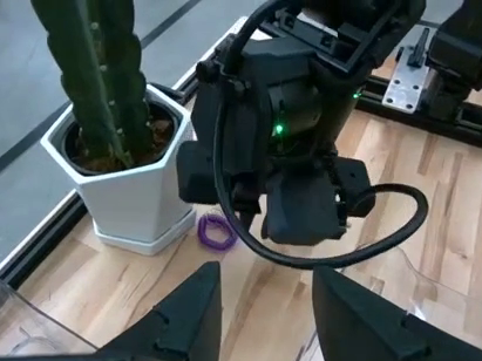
Say how far the tool tip is from the purple keychain seen at <215, 230>. Give it in inches. No need to be exact. Digits only. -> 14
